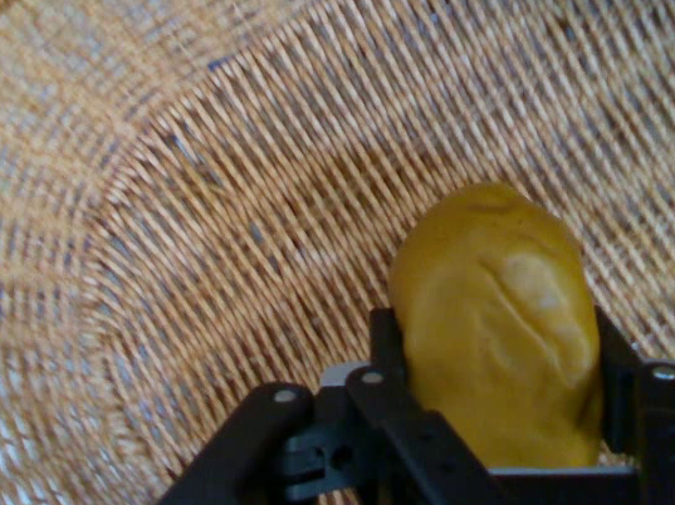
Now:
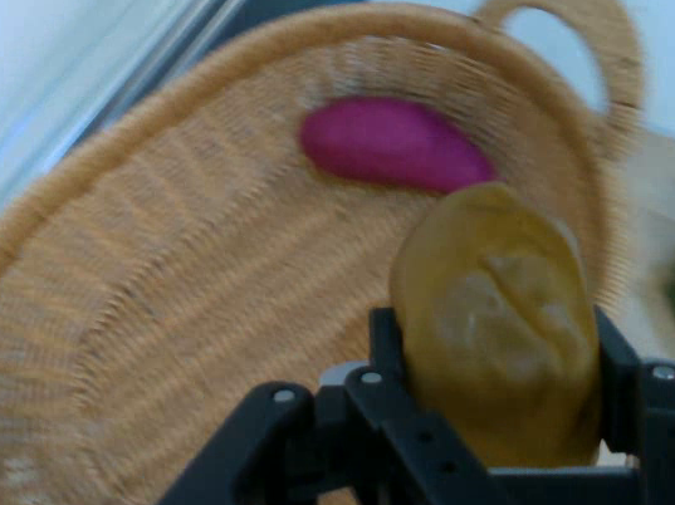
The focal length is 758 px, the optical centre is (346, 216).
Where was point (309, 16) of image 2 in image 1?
out of view
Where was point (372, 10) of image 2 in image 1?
out of view
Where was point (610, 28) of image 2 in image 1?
out of view
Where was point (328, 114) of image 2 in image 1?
out of view
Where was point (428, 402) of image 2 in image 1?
moved
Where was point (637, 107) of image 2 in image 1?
out of view
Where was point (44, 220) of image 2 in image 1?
[12, 3]
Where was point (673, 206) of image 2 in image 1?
out of view
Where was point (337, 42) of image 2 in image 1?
out of view
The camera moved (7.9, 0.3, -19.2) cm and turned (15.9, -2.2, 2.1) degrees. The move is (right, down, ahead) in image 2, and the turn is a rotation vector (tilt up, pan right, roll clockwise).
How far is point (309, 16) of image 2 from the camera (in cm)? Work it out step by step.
In image 1: out of view, so can't triangulate
Estimated depth ≈ 41.0 cm
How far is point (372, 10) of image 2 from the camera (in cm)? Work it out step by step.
In image 1: out of view, so can't triangulate
Estimated depth ≈ 40.3 cm
